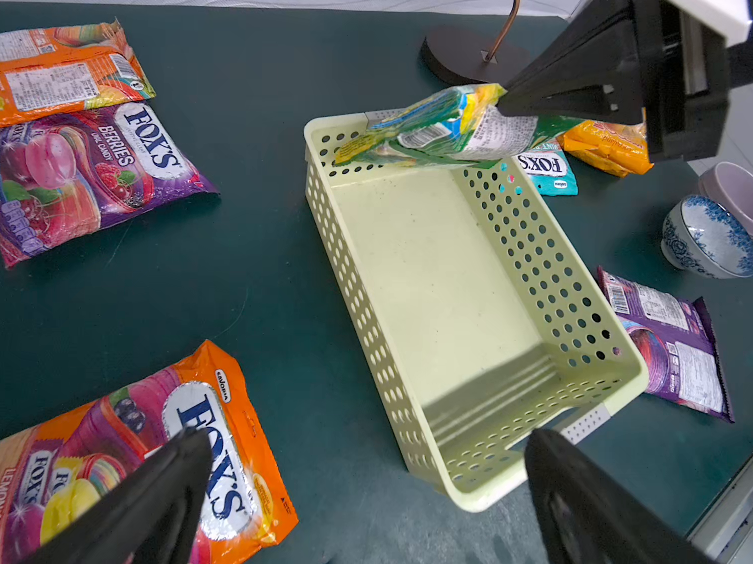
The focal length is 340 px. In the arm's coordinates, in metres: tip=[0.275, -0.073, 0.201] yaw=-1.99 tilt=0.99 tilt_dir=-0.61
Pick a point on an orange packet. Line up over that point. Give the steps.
Orange packet: at (1, 80)
Where the gripper would land: (301, 452)
Offset right in the image ≈ -0.279 m
Offset up in the image ≈ 0.261 m
Image right, in the arm's axes = (cos(yaw), sin(yaw)) = (cos(-1.99), sin(-1.99)) = (-0.407, -0.913)
Image up, in the arm's axes = (-sin(yaw), cos(yaw)) = (0.913, -0.407)
Move = offset right × image right + offset up × image up = -0.279 × (-0.407, -0.913) + 0.261 × (0.913, -0.407) = (0.352, 0.149) m
Goal = tip + move = (0.275, -0.073) + (0.352, 0.149) = (0.627, 0.076) m
Length of the move = √(0.352² + 0.149²) = 0.382 m
Already lined up (within 0.02 m)? 0.382 ≥ 0.02, so no
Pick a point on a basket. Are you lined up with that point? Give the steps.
Basket: at (496, 343)
Where the gripper would land: (301, 452)
Offset right in the image ≈ 0.183 m
Offset up in the image ≈ 0.089 m
Image right, in the arm's axes = (cos(yaw), sin(yaw)) = (cos(-1.99), sin(-1.99)) = (-0.407, -0.913)
Image up, in the arm's axes = (-sin(yaw), cos(yaw)) = (0.913, -0.407)
Move = offset right × image right + offset up × image up = 0.183 × (-0.407, -0.913) + 0.089 × (0.913, -0.407) = (0.007, -0.203) m
Goal = tip + move = (0.275, -0.073) + (0.007, -0.203) = (0.282, -0.276) m
Length of the move = √(0.007² + (-0.203)²) = 0.203 m
Lined up (within 0.02 m)? 0.203 ≥ 0.02, so no
